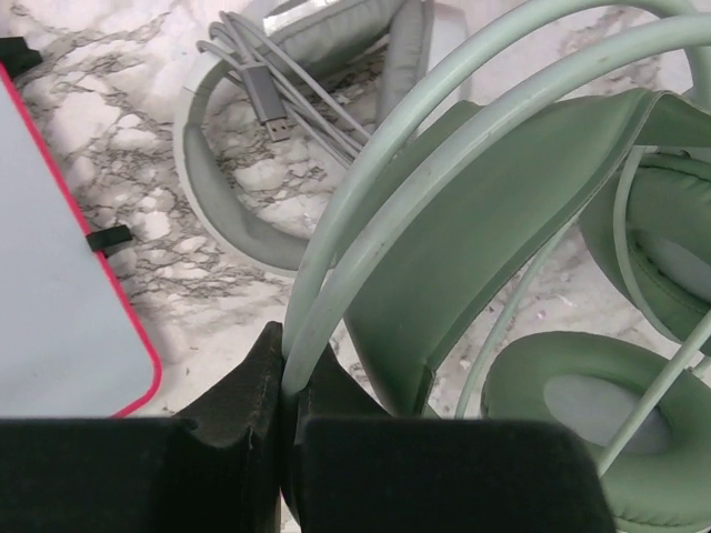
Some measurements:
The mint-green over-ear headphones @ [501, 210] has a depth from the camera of 4.1 inches.
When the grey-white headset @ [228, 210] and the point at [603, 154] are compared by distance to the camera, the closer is the point at [603, 154].
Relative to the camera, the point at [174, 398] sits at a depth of 14.6 inches.
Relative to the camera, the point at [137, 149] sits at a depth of 14.1 inches.
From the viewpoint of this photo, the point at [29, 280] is 11.8 inches away.
